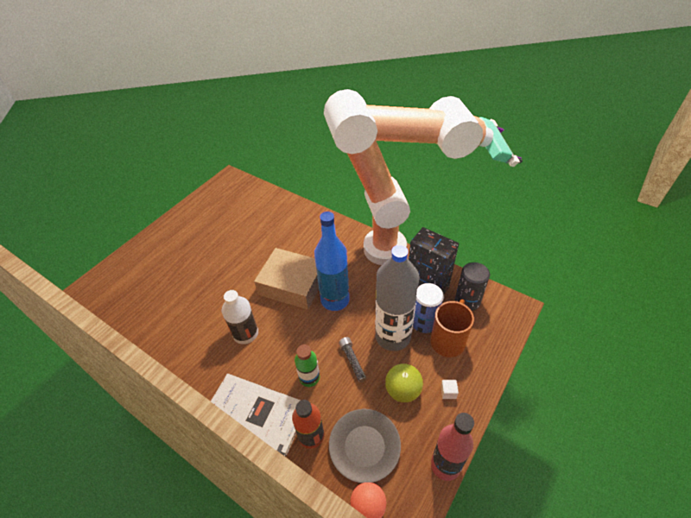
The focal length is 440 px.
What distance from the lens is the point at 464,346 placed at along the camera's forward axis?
102.7 cm

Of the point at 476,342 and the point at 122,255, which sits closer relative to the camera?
the point at 476,342

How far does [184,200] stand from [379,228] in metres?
0.693

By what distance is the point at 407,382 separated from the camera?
3.036ft

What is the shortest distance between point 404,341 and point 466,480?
0.705 metres

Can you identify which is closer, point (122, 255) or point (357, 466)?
point (357, 466)

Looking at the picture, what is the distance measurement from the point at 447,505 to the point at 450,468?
0.092m

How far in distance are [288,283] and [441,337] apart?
1.322ft

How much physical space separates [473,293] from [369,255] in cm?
31.0

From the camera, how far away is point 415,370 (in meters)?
0.948

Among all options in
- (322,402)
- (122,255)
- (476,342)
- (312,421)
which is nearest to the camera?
(312,421)

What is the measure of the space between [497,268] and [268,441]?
1420 mm

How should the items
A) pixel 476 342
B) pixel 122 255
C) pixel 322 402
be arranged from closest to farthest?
pixel 322 402, pixel 476 342, pixel 122 255

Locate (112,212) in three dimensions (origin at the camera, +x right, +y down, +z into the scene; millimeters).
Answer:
(-1246, -247, 2354)

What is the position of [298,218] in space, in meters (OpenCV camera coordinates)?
(-0.147, -0.125, 1.371)

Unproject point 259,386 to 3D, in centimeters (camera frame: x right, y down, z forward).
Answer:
(-19.4, 28.8, 99.4)

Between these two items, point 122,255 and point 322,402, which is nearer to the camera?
point 322,402

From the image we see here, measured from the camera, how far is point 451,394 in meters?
0.958

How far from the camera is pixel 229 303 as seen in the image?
0.985m

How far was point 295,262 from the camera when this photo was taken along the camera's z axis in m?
1.175

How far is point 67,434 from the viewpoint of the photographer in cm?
158.0

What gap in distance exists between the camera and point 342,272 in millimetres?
1037

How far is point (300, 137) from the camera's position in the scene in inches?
108.07
